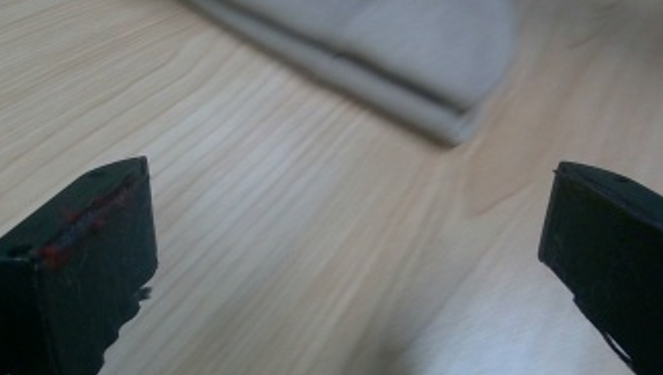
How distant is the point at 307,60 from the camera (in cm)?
18.5

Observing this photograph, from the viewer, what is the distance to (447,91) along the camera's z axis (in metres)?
0.177

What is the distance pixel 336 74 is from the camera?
0.182 meters

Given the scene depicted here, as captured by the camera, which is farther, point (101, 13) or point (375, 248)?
point (101, 13)

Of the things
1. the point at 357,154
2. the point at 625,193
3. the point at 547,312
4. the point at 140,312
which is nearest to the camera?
the point at 625,193

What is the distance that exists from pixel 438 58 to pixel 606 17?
13.0cm

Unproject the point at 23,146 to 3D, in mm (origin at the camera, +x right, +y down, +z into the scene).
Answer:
(-102, -13, 140)

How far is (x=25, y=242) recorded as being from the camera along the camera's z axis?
0.059m

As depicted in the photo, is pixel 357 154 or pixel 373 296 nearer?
pixel 373 296

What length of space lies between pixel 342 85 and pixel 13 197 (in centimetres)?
12.2

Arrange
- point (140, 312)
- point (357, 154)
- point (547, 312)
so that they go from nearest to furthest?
1. point (140, 312)
2. point (547, 312)
3. point (357, 154)

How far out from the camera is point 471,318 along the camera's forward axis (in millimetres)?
135

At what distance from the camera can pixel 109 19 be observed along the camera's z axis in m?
0.181

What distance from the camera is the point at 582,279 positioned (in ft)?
0.282

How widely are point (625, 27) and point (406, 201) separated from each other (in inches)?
7.18

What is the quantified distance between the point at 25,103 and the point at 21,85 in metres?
0.010

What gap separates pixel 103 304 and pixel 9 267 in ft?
0.061

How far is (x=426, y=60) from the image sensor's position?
0.589ft

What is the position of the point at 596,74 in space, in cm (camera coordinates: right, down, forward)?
(12.5, -5.3, 21.4)

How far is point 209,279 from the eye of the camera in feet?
0.416

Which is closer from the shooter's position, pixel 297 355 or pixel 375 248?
pixel 297 355

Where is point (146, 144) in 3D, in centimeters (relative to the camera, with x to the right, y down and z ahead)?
(-6.4, -1.5, 14.9)
